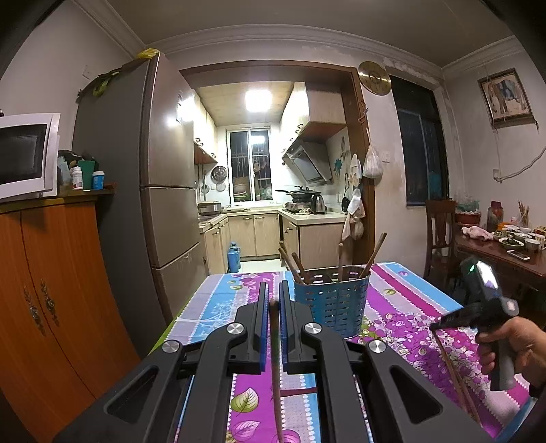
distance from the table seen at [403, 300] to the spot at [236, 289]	0.51 m
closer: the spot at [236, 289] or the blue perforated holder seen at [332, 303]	the blue perforated holder seen at [332, 303]
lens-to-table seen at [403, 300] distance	0.48 m
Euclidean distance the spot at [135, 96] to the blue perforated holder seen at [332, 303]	1.11 m
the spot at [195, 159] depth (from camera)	2.80 m
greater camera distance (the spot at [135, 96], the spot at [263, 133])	the spot at [263, 133]
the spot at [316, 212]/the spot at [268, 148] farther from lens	the spot at [268, 148]
